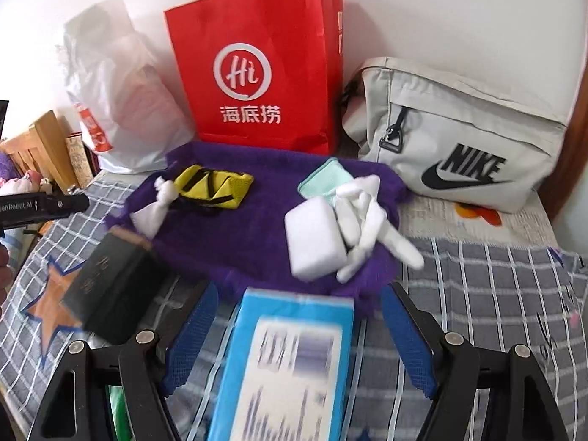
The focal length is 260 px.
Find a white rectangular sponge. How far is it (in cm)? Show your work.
Pixel: (315, 239)
Opposite edges: (288, 247), (339, 230)
Size in pixels = sqrt((339 - 288)^2 + (247 - 230)^2) = 54 px
Physical size ≈ 5.6 cm
Distance from the camera = focal length * physical size / size in pixels = 260 * 5.6 / 54 = 27.0 cm
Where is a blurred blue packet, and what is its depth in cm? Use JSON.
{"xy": [281, 385], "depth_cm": 15.0}
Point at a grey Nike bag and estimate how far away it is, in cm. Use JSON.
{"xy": [463, 139], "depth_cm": 27.1}
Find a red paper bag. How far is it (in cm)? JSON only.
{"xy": [260, 67], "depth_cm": 29.4}
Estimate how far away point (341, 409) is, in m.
0.139
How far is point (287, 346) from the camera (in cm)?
16.9
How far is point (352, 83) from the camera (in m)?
0.353
